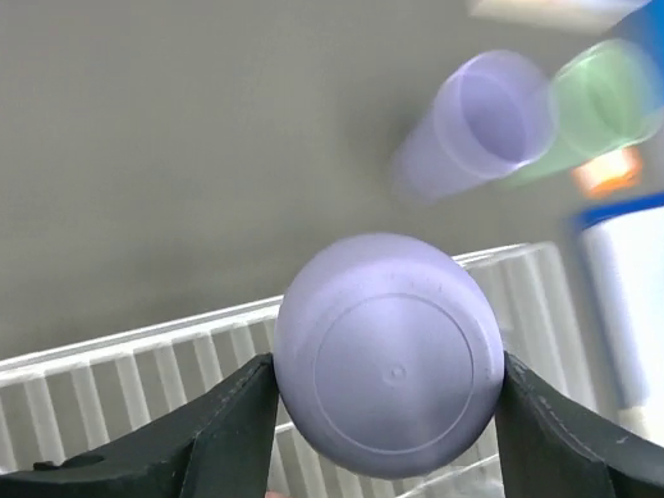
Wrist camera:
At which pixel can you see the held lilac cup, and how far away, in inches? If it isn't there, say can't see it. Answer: x=389, y=366, 5 in
